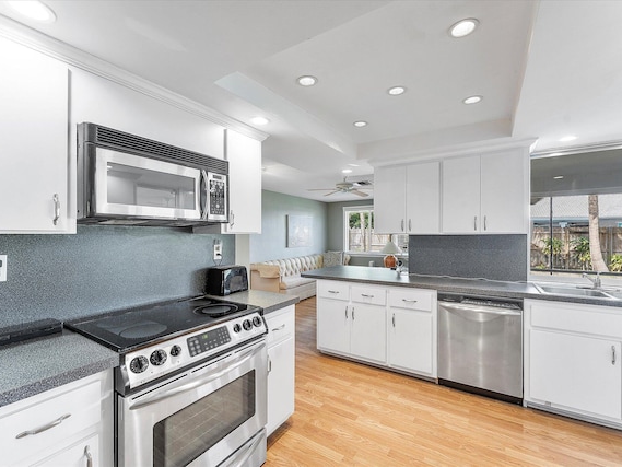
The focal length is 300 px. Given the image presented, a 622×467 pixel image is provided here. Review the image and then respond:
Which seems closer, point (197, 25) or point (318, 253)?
point (197, 25)

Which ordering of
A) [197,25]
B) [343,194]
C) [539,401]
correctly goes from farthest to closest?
[343,194] → [539,401] → [197,25]

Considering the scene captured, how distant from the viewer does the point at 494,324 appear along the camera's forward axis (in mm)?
2595

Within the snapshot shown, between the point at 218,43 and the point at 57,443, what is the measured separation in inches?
68.8

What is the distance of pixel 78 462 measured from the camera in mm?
1153

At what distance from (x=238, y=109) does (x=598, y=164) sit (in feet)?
11.3

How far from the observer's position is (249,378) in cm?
181

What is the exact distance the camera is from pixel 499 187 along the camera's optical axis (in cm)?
289

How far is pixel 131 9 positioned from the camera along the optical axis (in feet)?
3.98

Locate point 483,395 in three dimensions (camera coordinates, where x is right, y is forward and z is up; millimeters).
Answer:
(1565, 2698, -1463)

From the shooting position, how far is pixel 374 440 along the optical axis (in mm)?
2133

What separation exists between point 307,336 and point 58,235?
329cm

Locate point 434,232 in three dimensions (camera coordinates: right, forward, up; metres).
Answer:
(1.32, 3.20, 0.01)

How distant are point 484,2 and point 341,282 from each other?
2636 millimetres

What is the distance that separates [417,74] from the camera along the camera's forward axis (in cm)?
199

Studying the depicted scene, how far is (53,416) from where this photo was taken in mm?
1091

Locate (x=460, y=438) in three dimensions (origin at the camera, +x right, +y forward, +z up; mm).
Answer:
(1079, 2147, -1469)

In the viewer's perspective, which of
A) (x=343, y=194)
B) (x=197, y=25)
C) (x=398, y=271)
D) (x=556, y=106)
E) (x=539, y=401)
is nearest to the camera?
(x=197, y=25)

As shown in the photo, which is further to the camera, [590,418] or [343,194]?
[343,194]

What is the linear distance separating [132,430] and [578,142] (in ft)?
13.2

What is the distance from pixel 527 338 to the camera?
2482 millimetres

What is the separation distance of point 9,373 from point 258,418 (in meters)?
1.24

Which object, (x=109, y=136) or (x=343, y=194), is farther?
(x=343, y=194)
